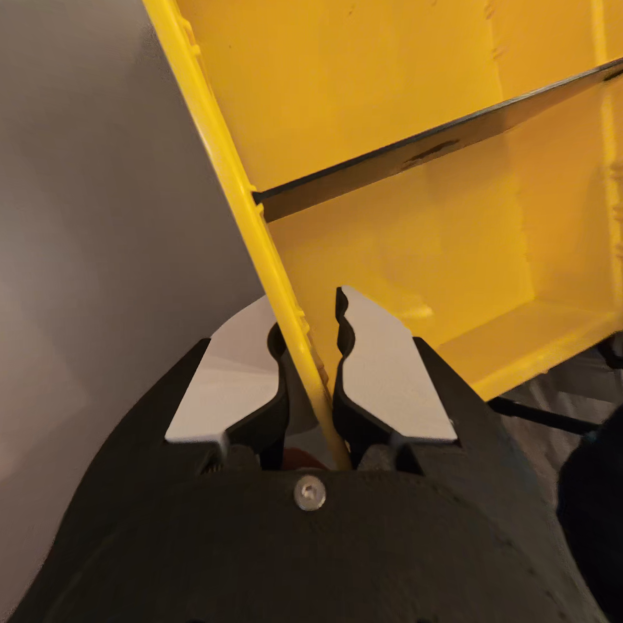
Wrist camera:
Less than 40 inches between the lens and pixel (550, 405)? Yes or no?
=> No
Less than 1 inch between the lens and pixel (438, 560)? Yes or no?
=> No
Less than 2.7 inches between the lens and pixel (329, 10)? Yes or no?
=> No
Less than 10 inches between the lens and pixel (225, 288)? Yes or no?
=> Yes
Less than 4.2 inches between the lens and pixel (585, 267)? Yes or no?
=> No
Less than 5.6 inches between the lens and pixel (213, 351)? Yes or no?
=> Yes
